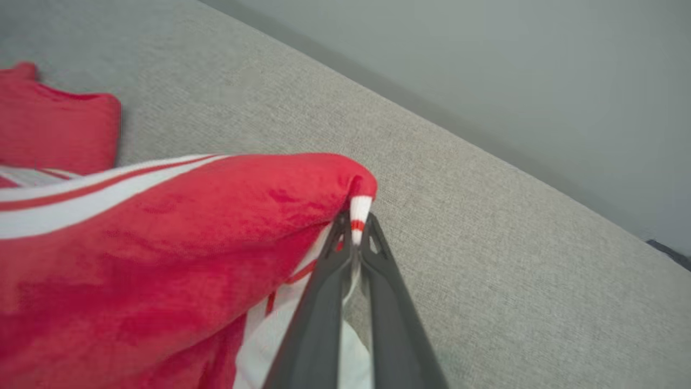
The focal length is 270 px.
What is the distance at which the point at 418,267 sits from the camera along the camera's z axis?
6.55 inches

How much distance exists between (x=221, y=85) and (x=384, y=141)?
0.126m

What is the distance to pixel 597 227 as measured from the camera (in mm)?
205

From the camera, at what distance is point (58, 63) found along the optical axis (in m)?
0.174

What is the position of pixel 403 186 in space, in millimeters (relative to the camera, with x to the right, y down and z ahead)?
(42, -5, 186)

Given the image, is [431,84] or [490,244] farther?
[431,84]

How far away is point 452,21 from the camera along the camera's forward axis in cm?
29.0

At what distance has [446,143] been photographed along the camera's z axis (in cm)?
21.2

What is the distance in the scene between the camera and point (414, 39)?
0.333 m

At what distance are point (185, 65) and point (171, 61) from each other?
0.011m

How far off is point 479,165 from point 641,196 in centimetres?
31.5

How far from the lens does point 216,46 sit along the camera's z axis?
20.5cm

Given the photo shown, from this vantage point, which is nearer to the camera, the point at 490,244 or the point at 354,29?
the point at 490,244

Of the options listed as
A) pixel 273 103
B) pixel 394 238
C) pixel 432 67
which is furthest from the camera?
pixel 432 67

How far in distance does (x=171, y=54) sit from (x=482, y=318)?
0.925ft

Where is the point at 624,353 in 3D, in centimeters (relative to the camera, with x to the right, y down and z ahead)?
(19.2, 11.0, 16.9)

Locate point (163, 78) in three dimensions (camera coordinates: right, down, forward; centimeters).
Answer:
(-12.7, -8.1, 18.3)

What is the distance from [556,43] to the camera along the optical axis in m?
0.251

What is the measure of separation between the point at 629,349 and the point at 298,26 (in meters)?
0.524

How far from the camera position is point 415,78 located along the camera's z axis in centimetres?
38.0

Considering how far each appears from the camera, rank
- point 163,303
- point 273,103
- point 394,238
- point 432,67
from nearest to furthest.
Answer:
point 163,303
point 394,238
point 273,103
point 432,67

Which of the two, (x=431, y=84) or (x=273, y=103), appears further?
(x=431, y=84)

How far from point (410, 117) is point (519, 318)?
0.161m
